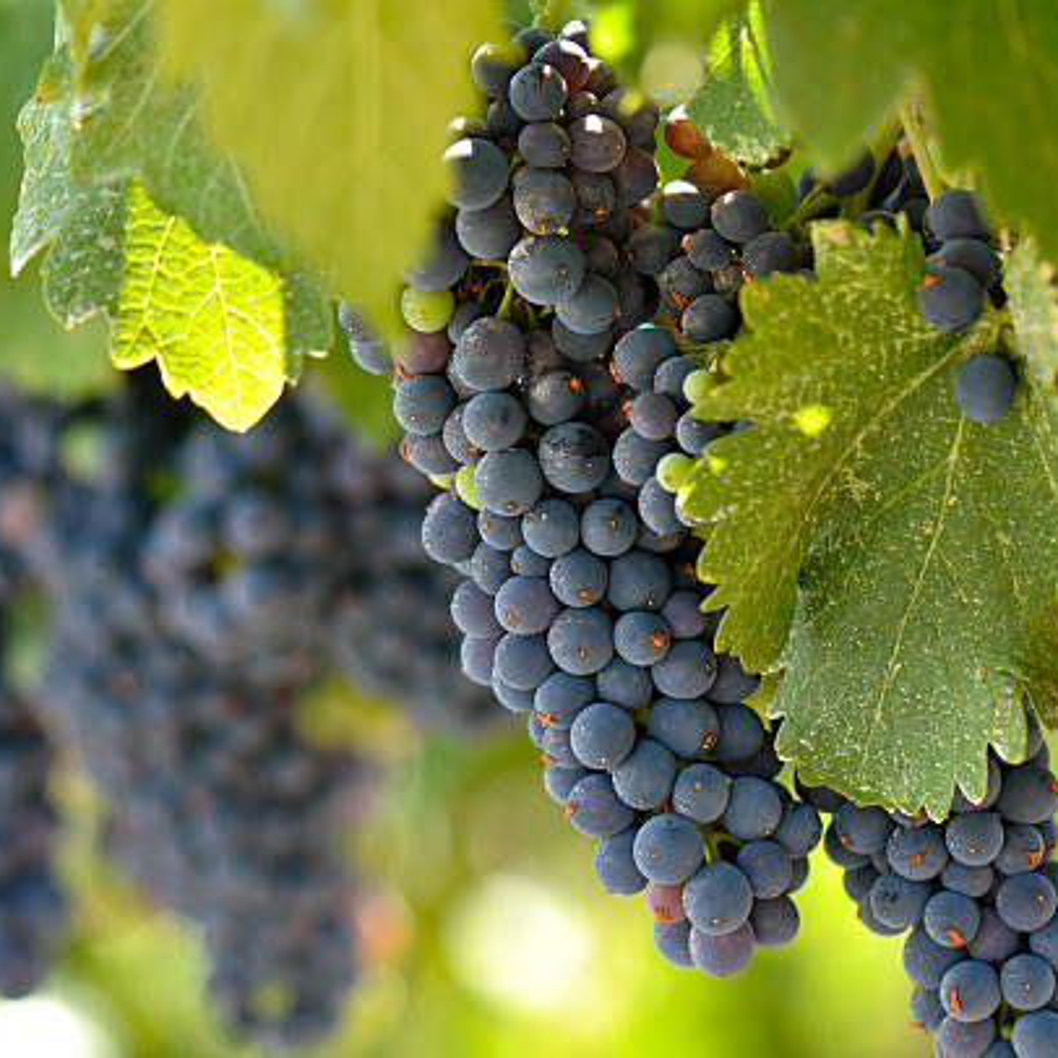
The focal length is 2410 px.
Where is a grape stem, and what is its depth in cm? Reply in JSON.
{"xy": [921, 149], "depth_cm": 48.5}
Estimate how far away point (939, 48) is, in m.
0.420
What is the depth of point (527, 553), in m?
0.494
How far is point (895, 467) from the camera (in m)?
0.481
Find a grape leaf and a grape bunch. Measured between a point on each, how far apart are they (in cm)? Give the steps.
Grape leaf: pixel (918, 527), depth ≈ 48.2 cm
Grape bunch: pixel (585, 517), depth ≈ 49.0 cm
Difference across the image ≈ 6.6 cm
Depth difference = 49.0 - 48.2 = 0.8 cm
Straight-line distance = sqrt(difference across the image^2 + depth difference^2) = sqrt(6.6^2 + 0.8^2) = 6.6 cm
